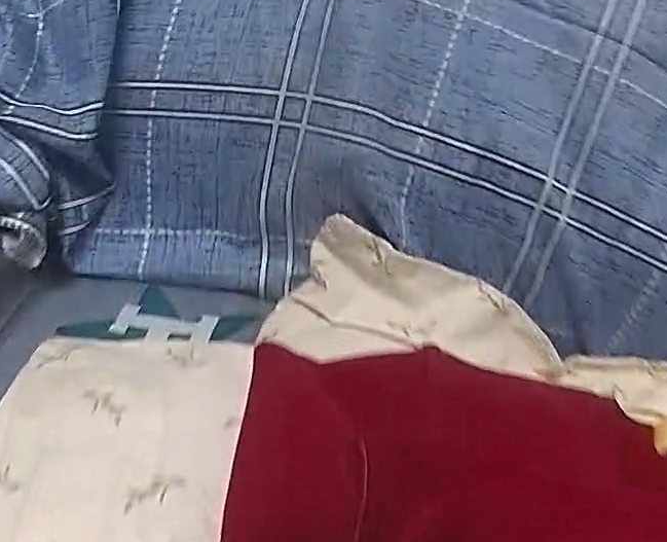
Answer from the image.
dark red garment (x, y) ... (590, 529)
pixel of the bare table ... no bare table in view
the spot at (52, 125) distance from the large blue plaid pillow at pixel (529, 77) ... 24.3 cm
